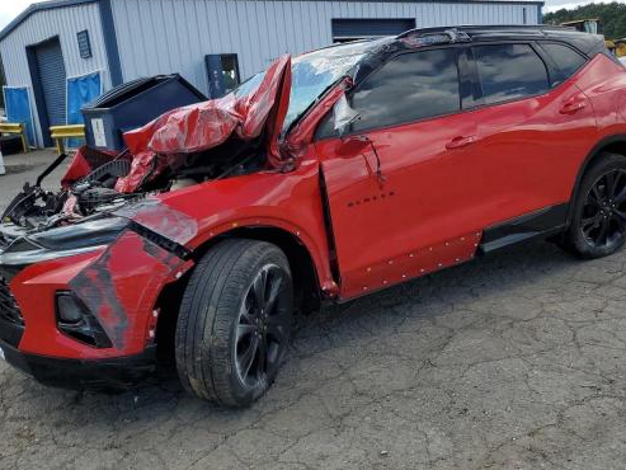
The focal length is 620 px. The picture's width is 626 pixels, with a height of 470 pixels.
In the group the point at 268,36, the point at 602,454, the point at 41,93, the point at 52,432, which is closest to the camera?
the point at 602,454

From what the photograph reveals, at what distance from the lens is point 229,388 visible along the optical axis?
2.75 meters

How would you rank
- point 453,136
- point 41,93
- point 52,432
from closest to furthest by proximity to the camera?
point 52,432 → point 453,136 → point 41,93

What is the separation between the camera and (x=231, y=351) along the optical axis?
270 centimetres

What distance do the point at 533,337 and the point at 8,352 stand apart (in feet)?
8.81

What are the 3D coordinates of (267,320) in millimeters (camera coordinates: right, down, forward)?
(-218, 409, 2969)

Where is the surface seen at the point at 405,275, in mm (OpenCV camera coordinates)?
(526, 227, 3523)

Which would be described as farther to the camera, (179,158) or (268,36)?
(268,36)

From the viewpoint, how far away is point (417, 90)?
3.51 m

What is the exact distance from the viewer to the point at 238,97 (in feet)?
12.8

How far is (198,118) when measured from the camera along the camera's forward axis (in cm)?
301

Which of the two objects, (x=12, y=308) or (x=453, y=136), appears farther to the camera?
(x=453, y=136)

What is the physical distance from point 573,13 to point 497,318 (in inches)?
3028

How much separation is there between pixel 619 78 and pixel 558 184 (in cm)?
105

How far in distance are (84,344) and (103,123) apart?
2914 millimetres

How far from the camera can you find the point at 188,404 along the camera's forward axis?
3.06 metres

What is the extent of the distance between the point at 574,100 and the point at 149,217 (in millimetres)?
2983

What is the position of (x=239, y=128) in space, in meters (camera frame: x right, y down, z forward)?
(-0.35, -0.51, 2.99)

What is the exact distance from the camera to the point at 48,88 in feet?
60.5

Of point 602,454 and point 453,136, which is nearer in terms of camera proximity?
point 602,454

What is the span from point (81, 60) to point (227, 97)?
12115 mm

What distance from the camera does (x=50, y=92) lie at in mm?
18426

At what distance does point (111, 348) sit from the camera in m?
2.58
